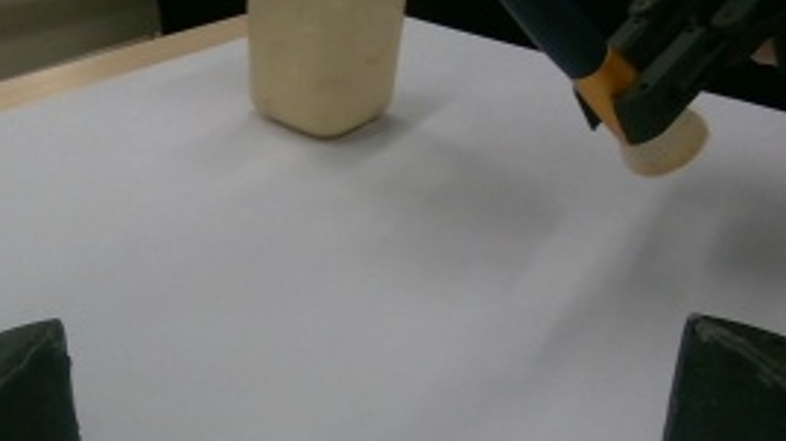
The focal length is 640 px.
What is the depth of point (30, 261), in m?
0.306
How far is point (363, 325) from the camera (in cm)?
28.3
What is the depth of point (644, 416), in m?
0.250
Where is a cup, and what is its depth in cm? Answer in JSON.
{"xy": [328, 30], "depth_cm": 37.2}
